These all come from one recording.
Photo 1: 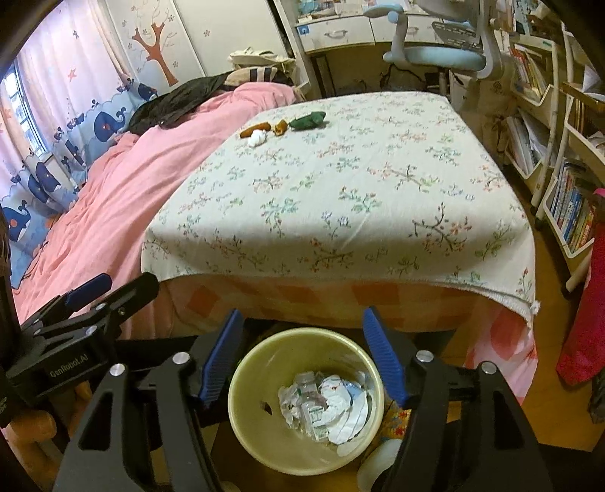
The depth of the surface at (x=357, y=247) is two hundred four millimetres.
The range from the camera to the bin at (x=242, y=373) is three hundred six millimetres.
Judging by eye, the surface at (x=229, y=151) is four hundred eighteen millimetres from the camera.
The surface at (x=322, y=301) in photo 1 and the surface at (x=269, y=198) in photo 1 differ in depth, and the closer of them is the surface at (x=269, y=198) in photo 1.
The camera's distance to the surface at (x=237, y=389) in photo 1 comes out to two hundred ninety-one millimetres.
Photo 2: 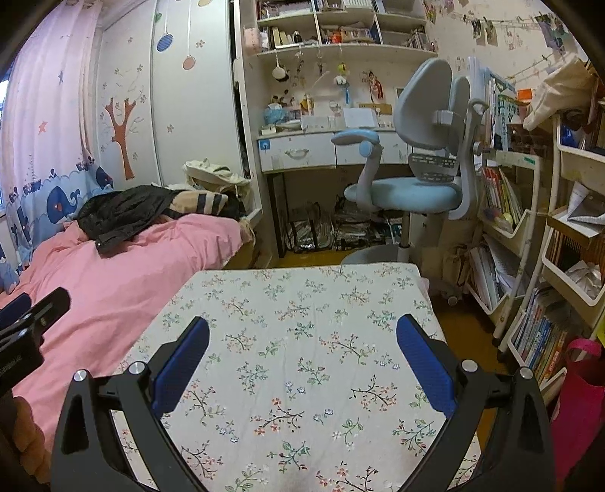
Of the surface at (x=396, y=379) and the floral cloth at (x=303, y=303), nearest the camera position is the surface at (x=396, y=379).
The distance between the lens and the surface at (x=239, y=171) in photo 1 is three hundred thirty-five millimetres.
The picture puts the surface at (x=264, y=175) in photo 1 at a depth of three hundred two millimetres.
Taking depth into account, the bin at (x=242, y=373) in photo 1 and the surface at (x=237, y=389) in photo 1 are twenty-seven millimetres apart.
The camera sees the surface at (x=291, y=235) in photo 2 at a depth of one thousand five hundred sixty-six millimetres.
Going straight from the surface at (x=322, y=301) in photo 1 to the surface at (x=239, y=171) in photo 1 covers two hundred thirty-three millimetres.
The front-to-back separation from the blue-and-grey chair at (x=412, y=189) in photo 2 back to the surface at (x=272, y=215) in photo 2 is eight hundred three millimetres.
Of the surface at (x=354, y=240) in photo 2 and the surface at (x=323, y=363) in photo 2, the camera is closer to the surface at (x=323, y=363) in photo 2.
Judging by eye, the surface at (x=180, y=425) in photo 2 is one hundred ninety-one millimetres from the camera.
